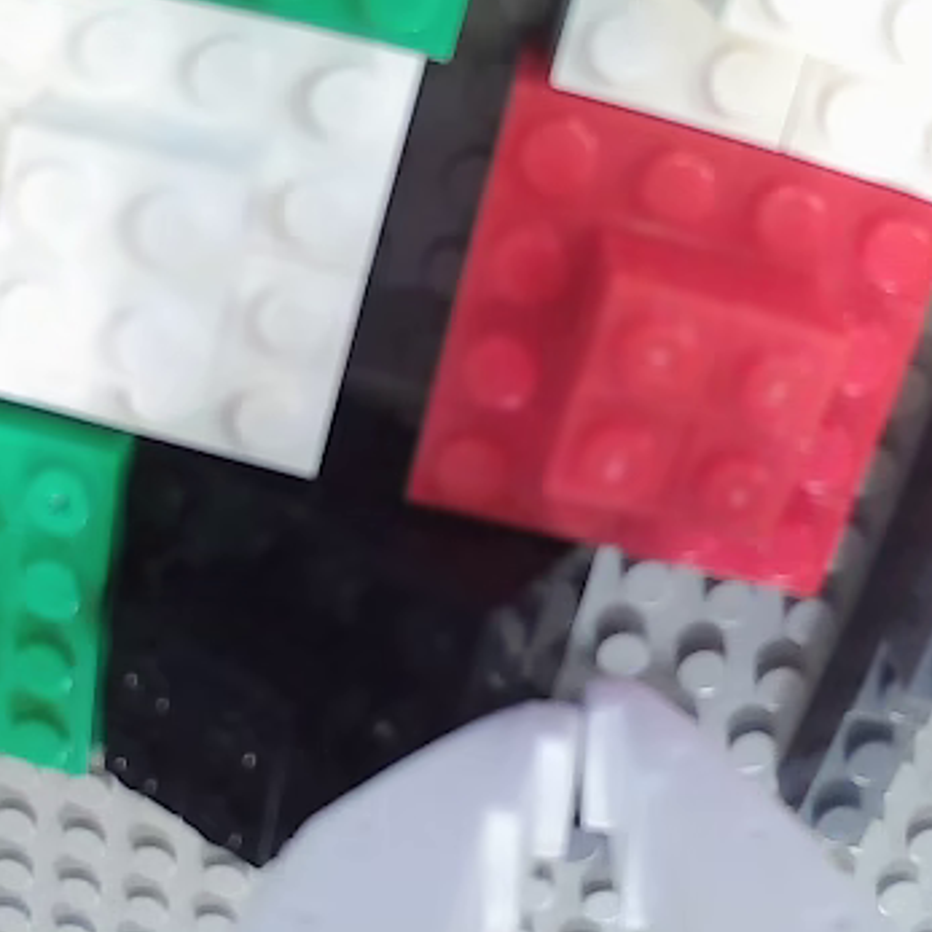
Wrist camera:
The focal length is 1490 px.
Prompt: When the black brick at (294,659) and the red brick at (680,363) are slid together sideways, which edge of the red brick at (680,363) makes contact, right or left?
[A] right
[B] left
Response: [B] left

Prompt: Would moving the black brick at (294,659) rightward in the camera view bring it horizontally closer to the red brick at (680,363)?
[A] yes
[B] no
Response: [A] yes

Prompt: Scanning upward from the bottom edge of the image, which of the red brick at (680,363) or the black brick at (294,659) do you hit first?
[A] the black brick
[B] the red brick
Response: [A] the black brick

